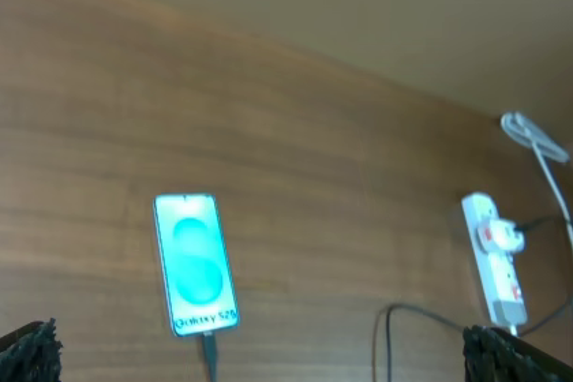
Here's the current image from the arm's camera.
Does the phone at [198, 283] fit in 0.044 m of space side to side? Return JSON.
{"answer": false}
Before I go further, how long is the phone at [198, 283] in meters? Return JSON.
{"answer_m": 0.144}
